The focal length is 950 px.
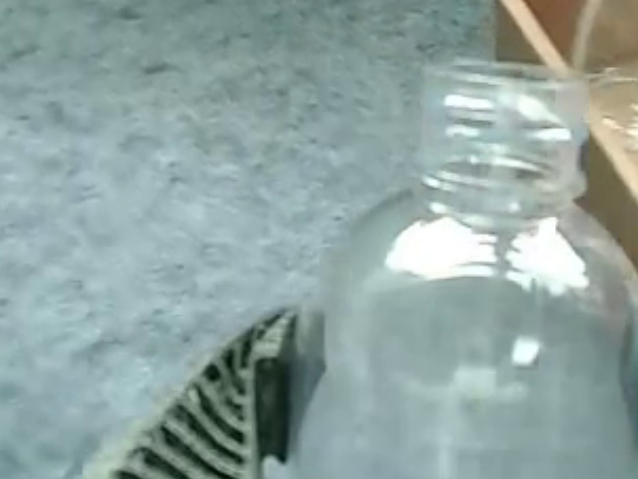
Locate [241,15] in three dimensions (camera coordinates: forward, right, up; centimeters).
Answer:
(32.1, -2.6, 7.5)

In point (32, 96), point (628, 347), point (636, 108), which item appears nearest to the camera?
point (628, 347)

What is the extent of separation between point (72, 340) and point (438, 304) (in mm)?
160

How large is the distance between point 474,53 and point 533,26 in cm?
5.5

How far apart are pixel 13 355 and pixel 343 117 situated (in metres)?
0.110

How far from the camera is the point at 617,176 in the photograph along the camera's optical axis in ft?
0.726

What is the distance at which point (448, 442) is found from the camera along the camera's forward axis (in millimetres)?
109

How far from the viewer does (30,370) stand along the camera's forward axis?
0.809 ft

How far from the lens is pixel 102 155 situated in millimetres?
286

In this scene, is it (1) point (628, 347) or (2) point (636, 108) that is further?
(2) point (636, 108)

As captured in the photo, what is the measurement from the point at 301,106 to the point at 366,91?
0.021 meters

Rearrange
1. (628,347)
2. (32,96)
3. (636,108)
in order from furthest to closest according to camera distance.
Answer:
(32,96)
(636,108)
(628,347)

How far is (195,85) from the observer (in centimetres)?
30.2

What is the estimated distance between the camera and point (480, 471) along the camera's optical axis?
0.109 m

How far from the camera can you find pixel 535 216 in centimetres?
11.1

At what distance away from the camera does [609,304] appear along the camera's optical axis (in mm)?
110

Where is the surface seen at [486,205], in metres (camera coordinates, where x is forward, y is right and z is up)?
(0.111, 0.020, 0.004)

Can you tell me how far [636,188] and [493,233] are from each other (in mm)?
121

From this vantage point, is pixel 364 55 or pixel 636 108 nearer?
pixel 636 108

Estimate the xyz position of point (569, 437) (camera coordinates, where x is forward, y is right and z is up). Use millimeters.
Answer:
(108, 28, -23)

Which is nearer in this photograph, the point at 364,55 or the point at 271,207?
the point at 271,207

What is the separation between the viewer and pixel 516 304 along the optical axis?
0.108 metres
